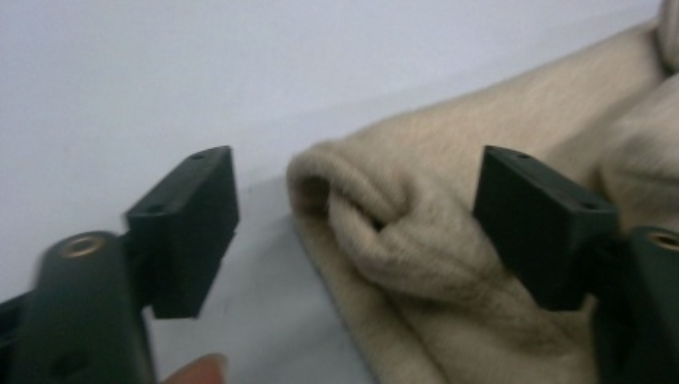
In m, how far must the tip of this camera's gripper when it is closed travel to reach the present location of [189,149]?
0.067

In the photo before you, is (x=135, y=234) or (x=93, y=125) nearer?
(x=135, y=234)

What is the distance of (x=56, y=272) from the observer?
0.200 ft

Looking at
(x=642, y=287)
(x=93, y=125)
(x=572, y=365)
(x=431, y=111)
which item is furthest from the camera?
(x=431, y=111)

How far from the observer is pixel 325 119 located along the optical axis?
0.152 m

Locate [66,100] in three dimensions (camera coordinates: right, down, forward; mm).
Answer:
(-105, -36, 133)

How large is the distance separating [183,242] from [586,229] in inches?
3.43

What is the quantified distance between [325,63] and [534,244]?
12.6 centimetres

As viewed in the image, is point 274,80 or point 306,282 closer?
point 306,282

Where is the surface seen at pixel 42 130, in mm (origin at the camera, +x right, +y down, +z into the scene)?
(-107, -22, 124)

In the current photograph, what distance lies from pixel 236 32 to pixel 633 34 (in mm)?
257

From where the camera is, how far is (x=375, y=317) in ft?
0.335

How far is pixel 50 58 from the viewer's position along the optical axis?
0.141m

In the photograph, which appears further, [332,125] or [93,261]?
[332,125]

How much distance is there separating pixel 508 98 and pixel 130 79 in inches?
6.78

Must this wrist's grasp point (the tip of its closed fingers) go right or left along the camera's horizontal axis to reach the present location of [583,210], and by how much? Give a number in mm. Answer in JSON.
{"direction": "right", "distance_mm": 49}

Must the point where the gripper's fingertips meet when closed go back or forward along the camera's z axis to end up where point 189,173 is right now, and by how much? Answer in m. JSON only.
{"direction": "back", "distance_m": 0.021}

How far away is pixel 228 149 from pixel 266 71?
73mm

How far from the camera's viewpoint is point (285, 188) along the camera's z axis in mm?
127

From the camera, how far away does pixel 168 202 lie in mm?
73

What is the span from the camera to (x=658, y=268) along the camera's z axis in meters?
0.064

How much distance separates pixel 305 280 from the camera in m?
0.111

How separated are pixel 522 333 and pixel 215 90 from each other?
5.73 inches

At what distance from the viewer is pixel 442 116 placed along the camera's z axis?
0.154 metres

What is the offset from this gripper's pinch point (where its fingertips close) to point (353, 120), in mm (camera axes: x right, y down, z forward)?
(1, -27, 47)

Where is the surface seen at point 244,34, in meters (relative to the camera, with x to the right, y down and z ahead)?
(-0.047, -0.078, 0.171)

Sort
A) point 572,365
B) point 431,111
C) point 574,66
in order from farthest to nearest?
1. point 574,66
2. point 431,111
3. point 572,365
